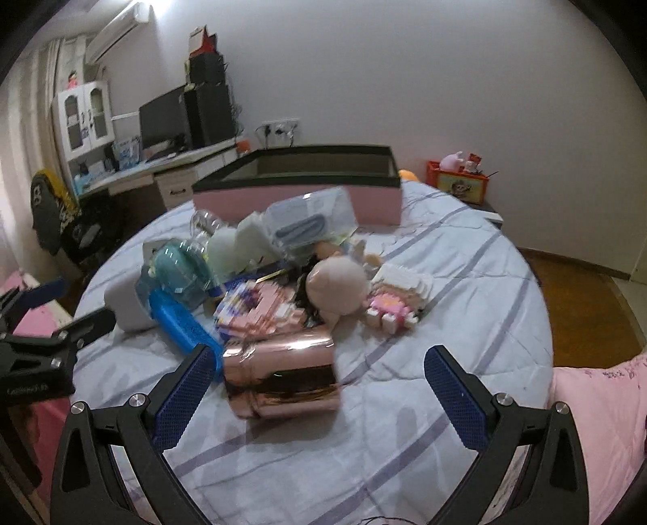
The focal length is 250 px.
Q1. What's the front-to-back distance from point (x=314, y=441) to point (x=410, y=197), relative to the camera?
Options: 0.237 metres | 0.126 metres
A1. 0.237 metres

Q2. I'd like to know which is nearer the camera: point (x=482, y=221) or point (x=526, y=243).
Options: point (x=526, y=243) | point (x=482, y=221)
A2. point (x=482, y=221)

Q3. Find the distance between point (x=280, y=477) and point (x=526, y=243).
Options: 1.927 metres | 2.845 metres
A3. 1.927 metres

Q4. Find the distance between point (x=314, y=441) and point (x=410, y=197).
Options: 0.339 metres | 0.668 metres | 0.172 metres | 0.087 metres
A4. 0.339 metres

